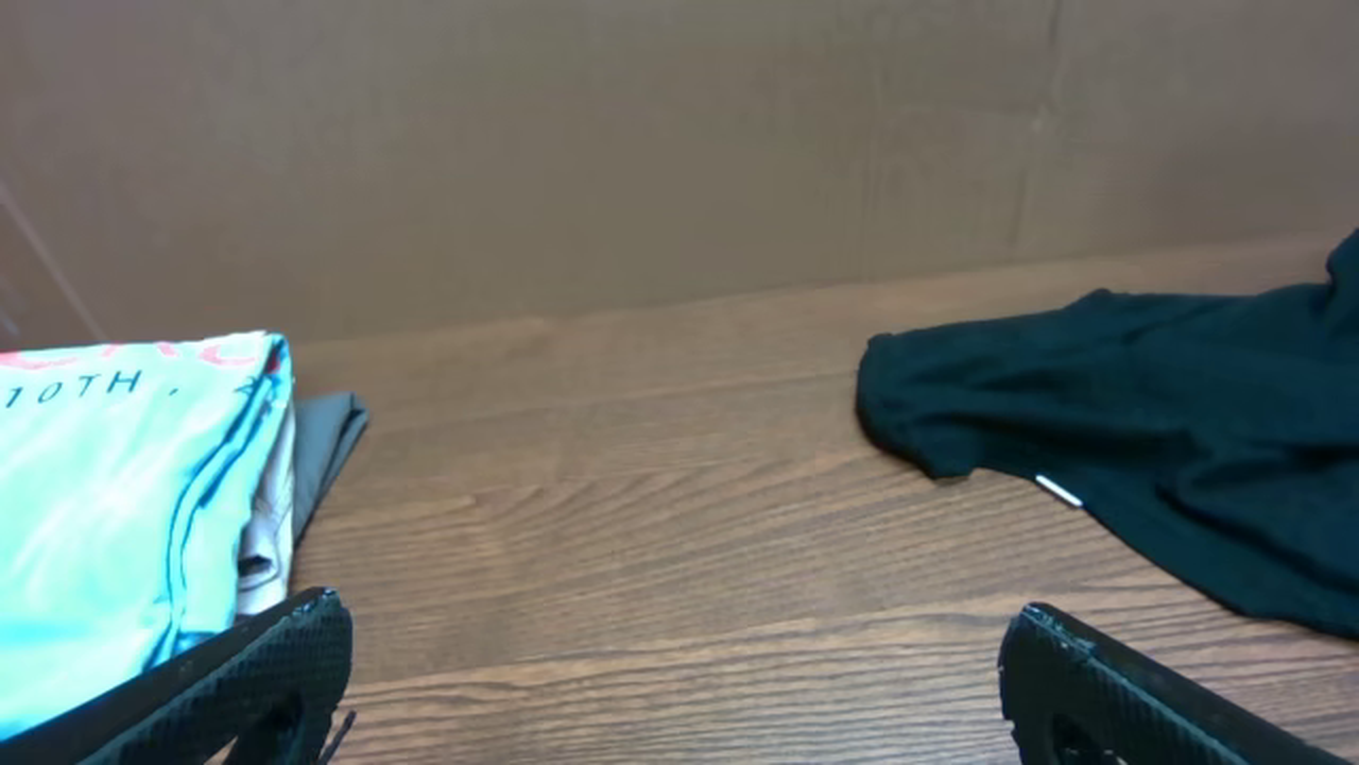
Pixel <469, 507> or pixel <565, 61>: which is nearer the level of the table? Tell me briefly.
The one that's lower is pixel <469, 507>.
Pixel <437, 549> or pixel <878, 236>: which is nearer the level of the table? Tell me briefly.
Of pixel <437, 549> and pixel <878, 236>, pixel <437, 549> is lower.
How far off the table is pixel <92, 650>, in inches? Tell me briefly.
Pixel <92, 650> is 1.8 inches above the table.
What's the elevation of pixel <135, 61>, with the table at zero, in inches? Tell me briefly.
Measured up from the table, pixel <135, 61> is at 9.0 inches.
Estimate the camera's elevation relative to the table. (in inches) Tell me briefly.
The camera is 9.7 inches above the table.
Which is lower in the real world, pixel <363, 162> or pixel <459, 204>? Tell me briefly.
The one that's lower is pixel <459, 204>.
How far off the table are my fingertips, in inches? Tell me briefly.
To bring its tips level with the table, the hand must descend 6.6 inches.
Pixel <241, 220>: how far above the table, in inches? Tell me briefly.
Pixel <241, 220> is 4.4 inches above the table.
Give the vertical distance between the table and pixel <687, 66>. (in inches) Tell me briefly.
Relative to the table, the height of pixel <687, 66> is 7.5 inches.
